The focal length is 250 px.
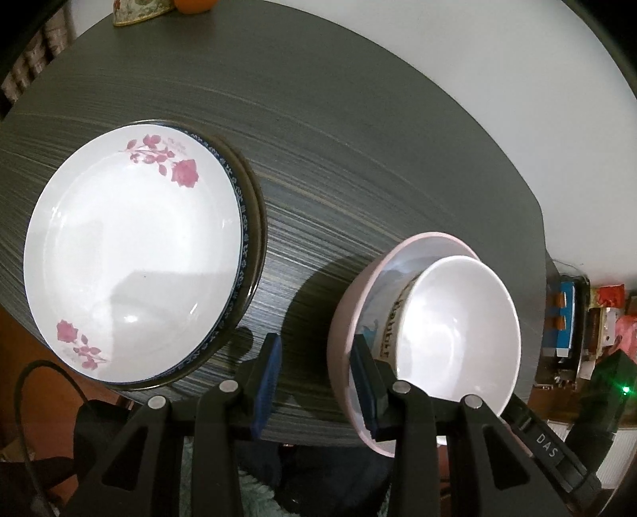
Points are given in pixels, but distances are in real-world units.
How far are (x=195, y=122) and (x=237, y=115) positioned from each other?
0.124 ft

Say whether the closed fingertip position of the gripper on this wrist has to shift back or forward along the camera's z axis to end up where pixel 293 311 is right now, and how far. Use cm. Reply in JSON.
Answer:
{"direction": "forward", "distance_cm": 4.4}

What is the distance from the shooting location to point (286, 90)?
19.4 cm

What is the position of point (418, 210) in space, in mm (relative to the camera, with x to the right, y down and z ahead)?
(107, -62, 233)

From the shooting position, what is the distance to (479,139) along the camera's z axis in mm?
332

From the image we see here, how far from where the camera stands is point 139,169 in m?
0.123

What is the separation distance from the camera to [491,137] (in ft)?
1.175

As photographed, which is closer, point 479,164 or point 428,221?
point 428,221

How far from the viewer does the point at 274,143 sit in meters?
0.183

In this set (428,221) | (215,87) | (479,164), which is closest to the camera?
(215,87)

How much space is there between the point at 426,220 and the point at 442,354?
141 millimetres

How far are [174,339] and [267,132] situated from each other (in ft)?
0.570

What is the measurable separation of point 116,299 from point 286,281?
12.0cm

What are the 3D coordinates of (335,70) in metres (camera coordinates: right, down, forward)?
(0.024, -0.243, 0.223)

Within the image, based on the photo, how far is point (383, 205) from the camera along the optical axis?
0.216 meters

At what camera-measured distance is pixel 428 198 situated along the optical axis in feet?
0.796

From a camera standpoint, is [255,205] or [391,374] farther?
[255,205]

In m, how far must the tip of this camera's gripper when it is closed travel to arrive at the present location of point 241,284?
0.050

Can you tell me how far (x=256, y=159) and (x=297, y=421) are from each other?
0.210 m

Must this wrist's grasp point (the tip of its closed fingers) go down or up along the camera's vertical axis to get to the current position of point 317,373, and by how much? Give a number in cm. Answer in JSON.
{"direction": "down", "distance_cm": 4.4}

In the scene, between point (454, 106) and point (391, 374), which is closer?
point (391, 374)

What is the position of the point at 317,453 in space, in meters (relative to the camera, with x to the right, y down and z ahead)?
(0.002, 0.178, 0.190)

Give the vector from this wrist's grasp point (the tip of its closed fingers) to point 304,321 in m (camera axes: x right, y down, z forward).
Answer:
(-0.008, 0.003, 0.046)

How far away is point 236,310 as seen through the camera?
13.2 cm

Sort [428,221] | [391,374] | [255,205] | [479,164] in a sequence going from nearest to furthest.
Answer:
[391,374] → [255,205] → [428,221] → [479,164]

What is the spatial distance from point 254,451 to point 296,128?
0.290m

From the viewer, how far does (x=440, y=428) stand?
6.3 centimetres
